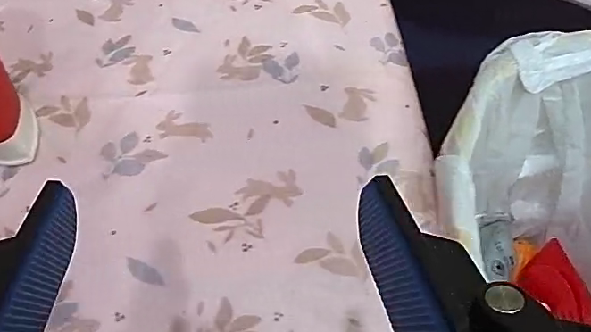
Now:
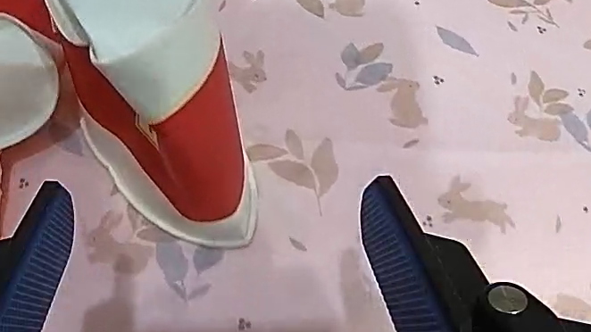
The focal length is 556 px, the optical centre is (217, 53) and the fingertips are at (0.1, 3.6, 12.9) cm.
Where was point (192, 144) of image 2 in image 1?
out of view
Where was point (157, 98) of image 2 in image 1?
out of view
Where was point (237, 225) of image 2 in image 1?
[22, 149]
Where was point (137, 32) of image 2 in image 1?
out of view
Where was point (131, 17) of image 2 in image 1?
out of view
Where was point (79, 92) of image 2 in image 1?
out of view
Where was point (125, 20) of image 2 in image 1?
out of view
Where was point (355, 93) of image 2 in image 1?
[108, 68]
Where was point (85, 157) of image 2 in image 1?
out of view
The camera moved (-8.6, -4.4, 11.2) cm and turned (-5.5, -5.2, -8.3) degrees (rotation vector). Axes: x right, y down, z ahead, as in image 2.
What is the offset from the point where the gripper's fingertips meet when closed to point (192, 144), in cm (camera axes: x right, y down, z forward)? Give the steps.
In image 1: out of view, so can't triangulate
Estimated depth ~ 13.6 cm
Right of the camera = (x - centre x) * depth / focal length = (192 - 217) * 13.6 / 556 = -0.6 cm
Down from the camera = (y - centre y) * depth / focal length = (144 - 53) * 13.6 / 556 = 2.2 cm
Offset = (right, down, depth) - fingertips = (-0.6, 2.2, 13.6) - (0.1, 3.6, 12.9) = (-0.7, -1.4, 0.7) cm
If I closed now, would that point be between the fingertips? maybe
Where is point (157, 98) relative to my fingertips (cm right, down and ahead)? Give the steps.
In image 1: out of view, so can't triangulate
Estimated depth ~ 12.3 cm
Right of the camera = (x - centre x) * depth / focal length = (157 - 217) * 12.3 / 556 = -1.3 cm
Down from the camera = (y - centre y) * depth / focal length = (98 - 53) * 12.3 / 556 = 1.0 cm
Offset = (right, down, depth) - fingertips = (-1.3, 1.0, 12.3) - (0.1, 3.6, 12.9) = (-1.4, -2.6, -0.6) cm
If I closed now, would that point be between the fingertips? no
